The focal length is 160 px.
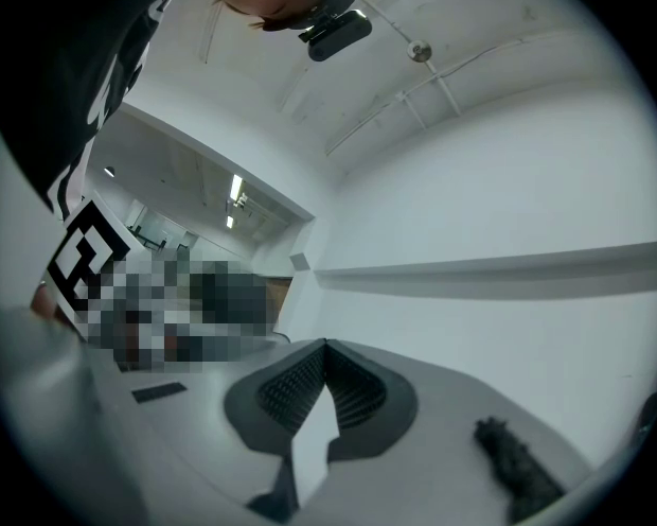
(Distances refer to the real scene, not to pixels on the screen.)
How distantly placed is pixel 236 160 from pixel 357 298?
1776 millimetres

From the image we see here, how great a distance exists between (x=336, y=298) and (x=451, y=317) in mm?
963

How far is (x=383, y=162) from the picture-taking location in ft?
5.132

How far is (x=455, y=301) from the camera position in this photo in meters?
0.691

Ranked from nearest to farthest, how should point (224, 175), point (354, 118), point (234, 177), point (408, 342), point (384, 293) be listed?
point (408, 342)
point (384, 293)
point (354, 118)
point (234, 177)
point (224, 175)

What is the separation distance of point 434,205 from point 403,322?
0.758m

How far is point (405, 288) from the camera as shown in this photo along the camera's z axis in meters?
0.964

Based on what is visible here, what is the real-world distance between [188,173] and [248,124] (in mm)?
3949

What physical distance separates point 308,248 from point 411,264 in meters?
1.116

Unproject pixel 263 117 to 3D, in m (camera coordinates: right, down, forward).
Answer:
(-0.806, -1.799, 1.459)

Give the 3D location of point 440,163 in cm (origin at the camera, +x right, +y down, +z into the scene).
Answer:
(84.0, -73.7, 92.9)

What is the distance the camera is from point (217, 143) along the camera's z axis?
119.1 centimetres

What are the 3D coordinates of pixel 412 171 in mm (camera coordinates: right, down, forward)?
(712, -769, 1138)

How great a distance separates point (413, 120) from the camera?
120.3 centimetres

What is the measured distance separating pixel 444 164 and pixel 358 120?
127.5 centimetres

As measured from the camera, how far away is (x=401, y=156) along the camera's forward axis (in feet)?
4.438

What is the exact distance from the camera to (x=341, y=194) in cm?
201.5

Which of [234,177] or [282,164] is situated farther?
[234,177]

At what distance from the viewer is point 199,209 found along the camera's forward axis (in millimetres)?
5040

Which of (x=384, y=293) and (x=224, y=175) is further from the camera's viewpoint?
(x=224, y=175)

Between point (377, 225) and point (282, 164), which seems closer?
point (377, 225)

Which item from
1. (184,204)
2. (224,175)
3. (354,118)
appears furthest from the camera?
(184,204)

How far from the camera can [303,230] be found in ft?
6.449
